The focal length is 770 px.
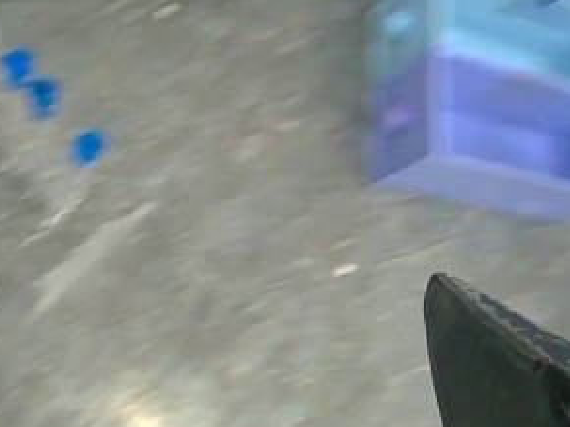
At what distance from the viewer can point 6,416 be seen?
1.248ft

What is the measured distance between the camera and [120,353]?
16.36 inches

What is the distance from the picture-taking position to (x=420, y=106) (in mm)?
483

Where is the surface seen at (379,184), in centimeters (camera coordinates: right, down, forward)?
(6.2, -2.0, 52.1)

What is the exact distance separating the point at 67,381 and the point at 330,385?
0.159 meters

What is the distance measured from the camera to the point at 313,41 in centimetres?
53.8

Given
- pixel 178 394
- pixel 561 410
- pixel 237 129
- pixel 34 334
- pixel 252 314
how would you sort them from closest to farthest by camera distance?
pixel 561 410 → pixel 34 334 → pixel 178 394 → pixel 252 314 → pixel 237 129

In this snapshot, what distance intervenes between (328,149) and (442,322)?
38.0 centimetres

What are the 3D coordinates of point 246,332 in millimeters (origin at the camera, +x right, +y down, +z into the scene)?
(-23, 70, 453)

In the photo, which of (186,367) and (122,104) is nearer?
(186,367)

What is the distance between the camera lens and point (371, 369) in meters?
0.483

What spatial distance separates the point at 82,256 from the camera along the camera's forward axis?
421mm

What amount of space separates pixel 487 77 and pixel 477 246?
0.386ft

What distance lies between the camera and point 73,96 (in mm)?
446

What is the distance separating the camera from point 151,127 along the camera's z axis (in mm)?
463

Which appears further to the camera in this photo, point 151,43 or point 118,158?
point 151,43

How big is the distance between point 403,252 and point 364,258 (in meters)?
0.031

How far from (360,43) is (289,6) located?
58 millimetres

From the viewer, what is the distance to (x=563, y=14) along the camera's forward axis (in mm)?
574

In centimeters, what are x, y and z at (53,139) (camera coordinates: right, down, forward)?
(-13.3, -4.3, 43.0)

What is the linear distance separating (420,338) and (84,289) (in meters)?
0.220

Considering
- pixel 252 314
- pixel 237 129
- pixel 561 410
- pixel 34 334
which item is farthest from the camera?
pixel 237 129
